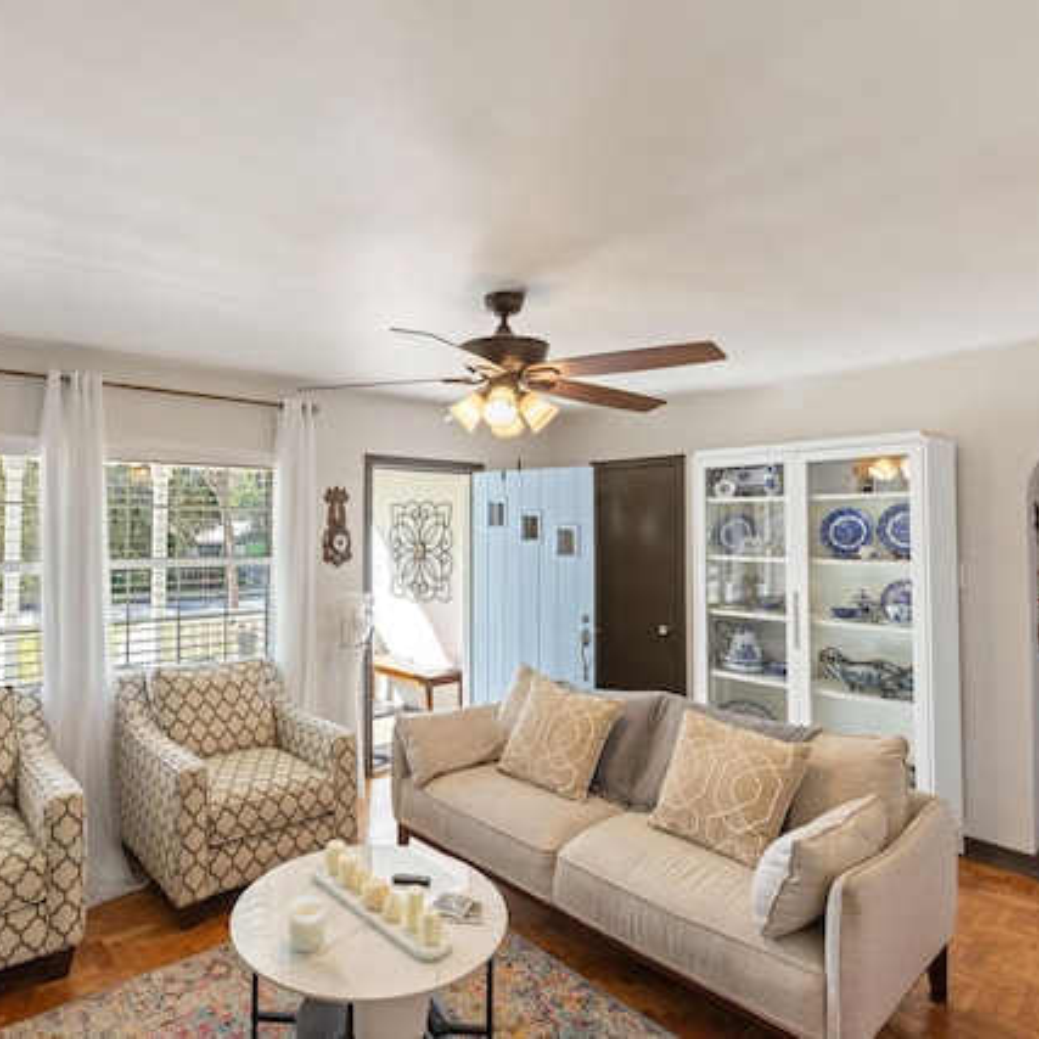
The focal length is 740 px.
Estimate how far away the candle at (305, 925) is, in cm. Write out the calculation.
Endpoints: (307, 897), (307, 954)
Real size ≈ 15.2 cm
Apparent size = 954 - 897 = 57 px
Depth = focal length * real size / apparent size = 740 * 15.2 / 57 = 197.3 cm
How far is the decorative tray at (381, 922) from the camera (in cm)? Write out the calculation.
Endpoints: (313, 882), (449, 952)
Real size ≈ 42.3 cm
Apparent size = sqrt((449 - 313)^2 + (952 - 882)^2) = 153 px
Depth = focal length * real size / apparent size = 740 * 42.3 / 153 = 204.6 cm
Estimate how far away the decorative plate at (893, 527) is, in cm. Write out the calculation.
Endpoints: (897, 503), (896, 559)
Real size ≈ 27.5 cm
Apparent size = sqrt((897 - 896)^2 + (559 - 503)^2) = 56 px
Depth = focal length * real size / apparent size = 740 * 27.5 / 56 = 363.4 cm
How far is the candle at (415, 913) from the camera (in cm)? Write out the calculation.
Endpoints: (416, 885), (411, 934)
Real size ≈ 13.4 cm
Apparent size = sqrt((416 - 411)^2 + (934 - 885)^2) = 49 px
Depth = focal length * real size / apparent size = 740 * 13.4 / 49 = 202.4 cm
